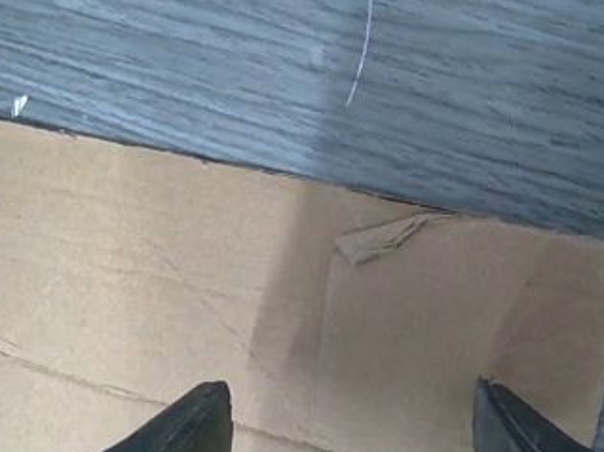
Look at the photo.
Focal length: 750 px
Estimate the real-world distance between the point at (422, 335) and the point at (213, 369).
Around 5.1 cm

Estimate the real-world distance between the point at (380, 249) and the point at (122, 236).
Around 6.1 cm

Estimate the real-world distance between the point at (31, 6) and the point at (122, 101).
Around 2.9 cm

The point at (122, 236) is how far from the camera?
Around 17.5 cm

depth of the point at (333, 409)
Around 16.2 cm

